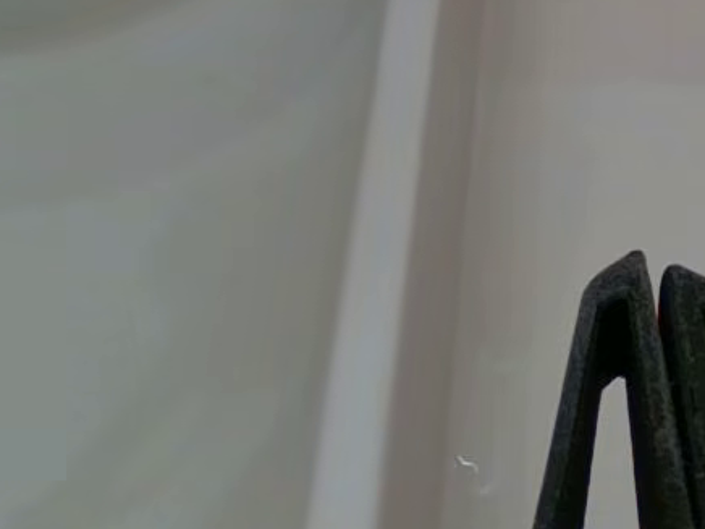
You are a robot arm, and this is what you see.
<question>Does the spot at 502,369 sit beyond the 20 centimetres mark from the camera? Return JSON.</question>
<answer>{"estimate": true}</answer>
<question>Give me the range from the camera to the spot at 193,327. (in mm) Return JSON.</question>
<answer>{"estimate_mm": 354}</answer>
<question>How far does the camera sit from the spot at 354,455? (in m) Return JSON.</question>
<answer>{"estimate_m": 0.232}</answer>
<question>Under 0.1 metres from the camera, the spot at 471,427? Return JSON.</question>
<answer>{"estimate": false}</answer>
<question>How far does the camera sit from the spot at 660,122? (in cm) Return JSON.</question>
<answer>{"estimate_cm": 33.0}</answer>
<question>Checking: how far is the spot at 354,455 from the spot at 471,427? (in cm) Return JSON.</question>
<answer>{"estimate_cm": 6.1}</answer>
